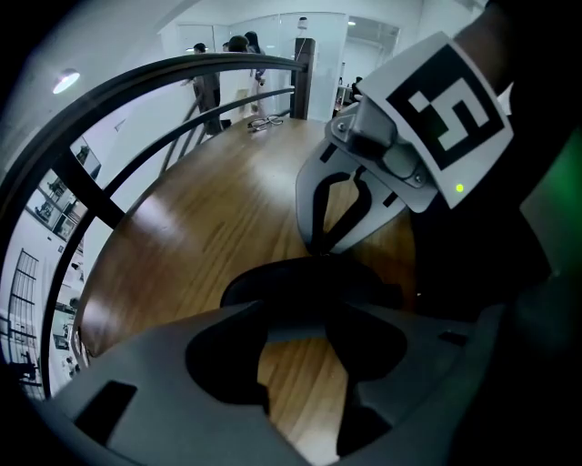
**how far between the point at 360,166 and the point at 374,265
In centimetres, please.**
14.1

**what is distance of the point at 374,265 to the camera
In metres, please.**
0.175

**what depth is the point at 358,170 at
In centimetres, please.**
10.1

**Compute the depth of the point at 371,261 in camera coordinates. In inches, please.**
7.0

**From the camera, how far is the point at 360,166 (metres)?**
0.095

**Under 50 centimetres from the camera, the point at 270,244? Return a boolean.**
true

